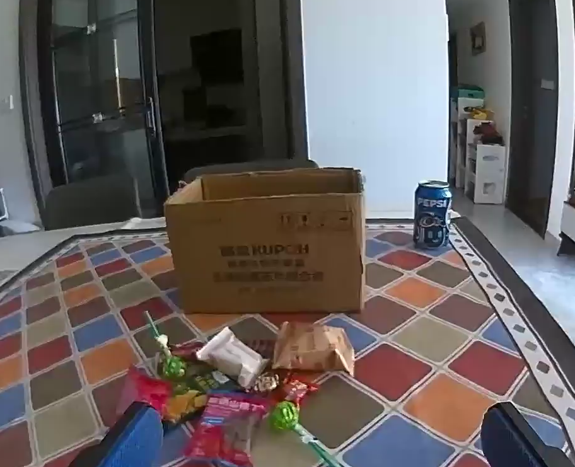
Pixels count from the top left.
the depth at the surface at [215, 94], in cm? Approximately 277.4cm
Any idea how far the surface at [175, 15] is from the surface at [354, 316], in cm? Approximately 223.9cm
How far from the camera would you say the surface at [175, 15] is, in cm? Approximately 200.3cm
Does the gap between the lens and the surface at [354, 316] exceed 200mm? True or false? True
